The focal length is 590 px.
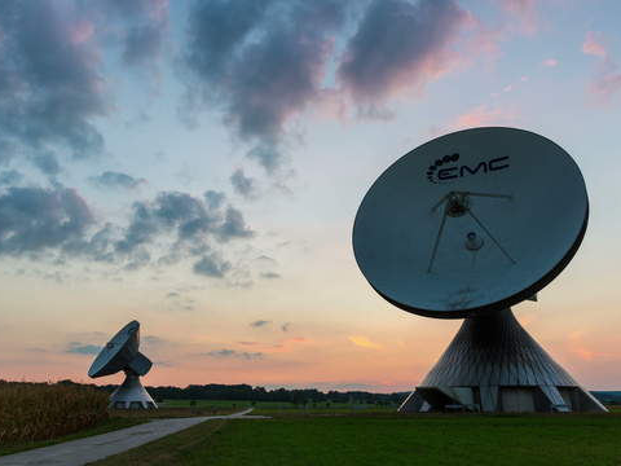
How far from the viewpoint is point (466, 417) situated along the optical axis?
38.1m

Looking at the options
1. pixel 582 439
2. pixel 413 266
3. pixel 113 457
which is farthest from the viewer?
pixel 413 266

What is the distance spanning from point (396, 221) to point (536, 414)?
642 inches

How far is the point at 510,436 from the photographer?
24.7m

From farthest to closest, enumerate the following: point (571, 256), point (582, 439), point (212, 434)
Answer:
point (571, 256) > point (212, 434) > point (582, 439)

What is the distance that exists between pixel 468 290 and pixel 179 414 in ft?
121

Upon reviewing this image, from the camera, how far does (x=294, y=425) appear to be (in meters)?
34.8

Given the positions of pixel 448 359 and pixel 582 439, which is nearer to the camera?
pixel 582 439

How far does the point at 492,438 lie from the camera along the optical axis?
79.5 feet

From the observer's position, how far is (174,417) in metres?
54.0

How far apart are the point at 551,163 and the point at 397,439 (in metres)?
22.8

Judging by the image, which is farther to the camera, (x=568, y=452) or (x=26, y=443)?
(x=26, y=443)

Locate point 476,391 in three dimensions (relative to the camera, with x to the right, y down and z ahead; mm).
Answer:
(12739, 12121, 44657)

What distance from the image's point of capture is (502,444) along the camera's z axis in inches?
856

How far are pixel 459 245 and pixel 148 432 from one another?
22.9 meters

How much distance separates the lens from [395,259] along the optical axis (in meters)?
41.7

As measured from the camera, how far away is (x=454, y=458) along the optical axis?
58.1 feet

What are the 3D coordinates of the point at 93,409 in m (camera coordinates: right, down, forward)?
(-14.10, 11.52, 39.16)

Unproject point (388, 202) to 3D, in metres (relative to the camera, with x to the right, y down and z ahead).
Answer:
(6.00, -2.32, 44.82)

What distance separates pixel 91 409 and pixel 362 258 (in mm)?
20719

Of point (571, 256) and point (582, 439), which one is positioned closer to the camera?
point (582, 439)

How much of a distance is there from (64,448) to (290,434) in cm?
984

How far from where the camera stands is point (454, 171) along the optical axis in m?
43.2
